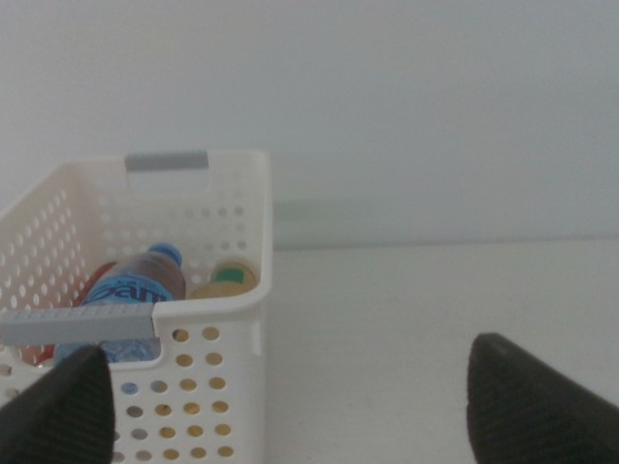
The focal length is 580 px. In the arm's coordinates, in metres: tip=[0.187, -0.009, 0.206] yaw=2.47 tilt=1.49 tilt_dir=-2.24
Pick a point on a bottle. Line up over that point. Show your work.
Bottle: at (145, 279)
Where the gripper would land: below the image
Offset right in the image: about -0.085 m
Offset up in the image: about 0.230 m
Image right, in the arm's axes = (cos(yaw), sin(yaw)) = (cos(2.47), sin(2.47)) = (-0.783, 0.622)
Image up, in the arm's axes = (-sin(yaw), cos(yaw)) = (-0.622, -0.783)
Move = offset right * image right + offset up * image up = -0.085 * (-0.783, 0.622) + 0.230 * (-0.622, -0.783) = (-0.077, -0.233) m
Target = tip + move = (0.187, -0.009) + (-0.077, -0.233) = (0.110, -0.242) m
Distance to move = sqrt((-0.077)^2 + (-0.233)^2) = 0.245 m
Lined up already (within 0.02 m)? 0.245 >= 0.02, so no
